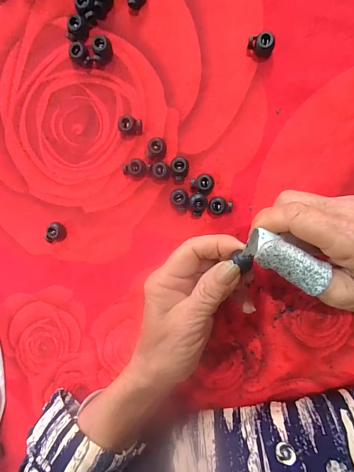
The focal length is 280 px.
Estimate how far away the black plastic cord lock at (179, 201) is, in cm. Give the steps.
Edge pixels: (179, 188), (179, 211)
True size: about 1.9 cm
Size in pixels = 211 - 188 = 23 px
Distance from the camera = focal length * true size / size in pixels = 280 * 1.9 / 23 = 23.1 cm
